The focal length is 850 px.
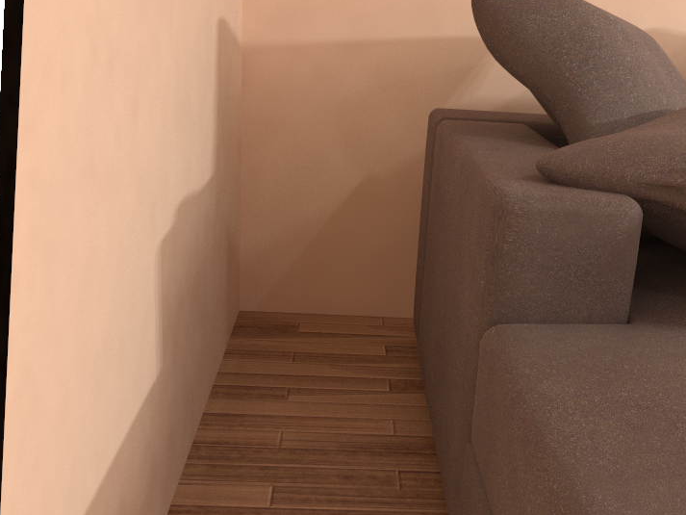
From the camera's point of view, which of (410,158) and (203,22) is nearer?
(203,22)

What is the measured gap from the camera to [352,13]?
2.70 m

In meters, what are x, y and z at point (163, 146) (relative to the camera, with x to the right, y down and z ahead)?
(-0.33, -0.20, 1.60)

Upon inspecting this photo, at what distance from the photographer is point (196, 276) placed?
204 centimetres

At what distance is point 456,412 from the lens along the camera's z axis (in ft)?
5.44

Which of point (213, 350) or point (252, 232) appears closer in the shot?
point (213, 350)

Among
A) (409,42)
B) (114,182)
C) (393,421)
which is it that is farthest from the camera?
(409,42)

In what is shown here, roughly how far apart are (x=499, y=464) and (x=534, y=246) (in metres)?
0.38

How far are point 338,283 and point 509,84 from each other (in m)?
0.88

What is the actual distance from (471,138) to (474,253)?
52 cm

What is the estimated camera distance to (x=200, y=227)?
2.07m

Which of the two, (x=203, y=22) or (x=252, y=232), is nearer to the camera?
(x=203, y=22)

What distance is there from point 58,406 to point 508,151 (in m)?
1.11

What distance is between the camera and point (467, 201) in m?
1.66

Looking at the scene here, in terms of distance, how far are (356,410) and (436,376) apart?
14.1 inches

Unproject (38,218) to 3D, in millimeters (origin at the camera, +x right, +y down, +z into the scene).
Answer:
(-334, -43, 955)

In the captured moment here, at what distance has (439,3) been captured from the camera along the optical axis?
106 inches

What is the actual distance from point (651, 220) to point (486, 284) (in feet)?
1.15

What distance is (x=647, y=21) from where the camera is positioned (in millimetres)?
2696

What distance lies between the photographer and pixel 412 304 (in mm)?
2972

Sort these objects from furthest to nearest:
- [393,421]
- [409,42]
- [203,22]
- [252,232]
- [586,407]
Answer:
[252,232] → [409,42] → [393,421] → [203,22] → [586,407]

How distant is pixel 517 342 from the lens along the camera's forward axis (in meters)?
1.35

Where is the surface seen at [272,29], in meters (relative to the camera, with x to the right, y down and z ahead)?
(-0.22, -0.72, 2.71)
